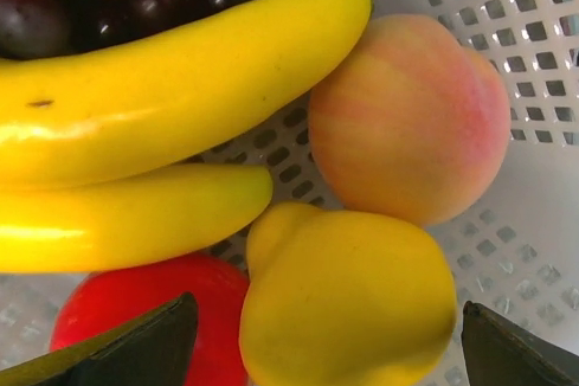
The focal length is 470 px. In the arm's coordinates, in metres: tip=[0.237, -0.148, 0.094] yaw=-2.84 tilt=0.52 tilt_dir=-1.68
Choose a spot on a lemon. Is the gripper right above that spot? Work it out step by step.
Lemon: pixel (348, 311)
Where the gripper would land: (328, 310)
Offset right in the image ≈ 0.004 m
Offset up in the image ≈ 0.008 m
Image right, in the arm's axes = (cos(yaw), sin(yaw)) = (cos(-2.84), sin(-2.84)) = (-0.955, -0.297)
Image up, in the arm's axes = (-sin(yaw), cos(yaw)) = (0.297, -0.955)
Move = offset right × image right + offset up × image up = 0.004 × (-0.955, -0.297) + 0.008 × (0.297, -0.955) = (-0.001, -0.009) m
Target = tip + move = (0.237, -0.148) + (-0.001, -0.009) = (0.236, -0.157) m
Length of the move = √((-0.001)² + (-0.009)²) = 0.009 m
Lined up (within 0.02 m)? 0.009 < 0.02, so yes
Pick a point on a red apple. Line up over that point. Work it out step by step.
Red apple: pixel (212, 365)
Where the gripper would land: (328, 310)
Offset right in the image ≈ -0.039 m
Offset up in the image ≈ -0.022 m
Image right, in the arm's axes = (cos(yaw), sin(yaw)) = (cos(-2.84), sin(-2.84)) = (-0.955, -0.297)
Image up, in the arm's axes = (-sin(yaw), cos(yaw)) = (0.297, -0.955)
Move = offset right × image right + offset up × image up = -0.039 × (-0.955, -0.297) + (-0.022) × (0.297, -0.955) = (0.031, 0.033) m
Target = tip + move = (0.237, -0.148) + (0.031, 0.033) = (0.268, -0.115) m
Length of the move = √(0.031² + 0.033²) = 0.045 m
Lined up to begin with (within 0.02 m)? 0.045 ≥ 0.02, so no
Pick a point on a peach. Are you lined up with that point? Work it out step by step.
Peach: pixel (407, 115)
Where the gripper would land: (328, 310)
Offset right in the image ≈ 0.027 m
Offset up in the image ≈ 0.059 m
Image right, in the arm's axes = (cos(yaw), sin(yaw)) = (cos(-2.84), sin(-2.84)) = (-0.955, -0.297)
Image up, in the arm's axes = (-sin(yaw), cos(yaw)) = (0.297, -0.955)
Move = offset right × image right + offset up × image up = 0.027 × (-0.955, -0.297) + 0.059 × (0.297, -0.955) = (-0.008, -0.064) m
Target = tip + move = (0.237, -0.148) + (-0.008, -0.064) = (0.229, -0.212) m
Length of the move = √((-0.008)² + (-0.064)²) = 0.064 m
Lined up (within 0.02 m)? 0.064 ≥ 0.02, so no
